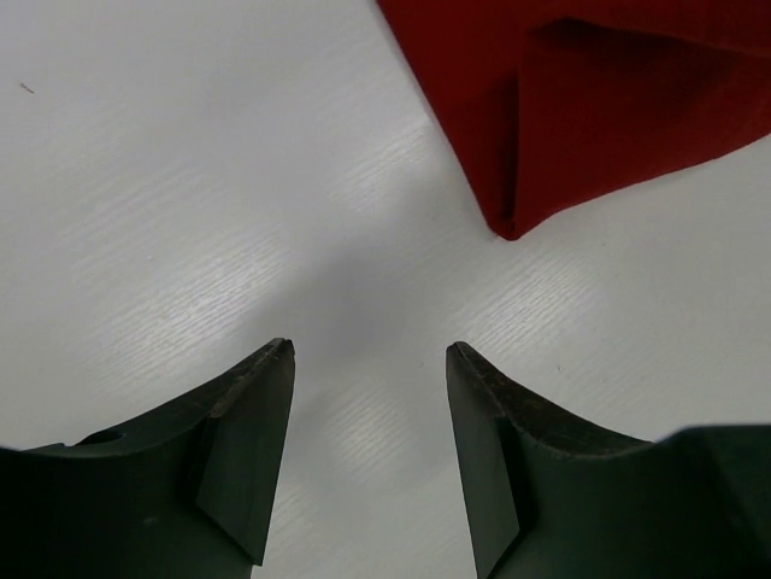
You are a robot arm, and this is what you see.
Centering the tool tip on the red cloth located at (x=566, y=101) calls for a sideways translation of 10.6 cm right.
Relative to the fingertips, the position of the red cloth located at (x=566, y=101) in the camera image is higher.
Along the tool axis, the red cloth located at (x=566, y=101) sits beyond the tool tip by 16.8 cm.
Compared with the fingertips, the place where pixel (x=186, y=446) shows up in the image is lower.
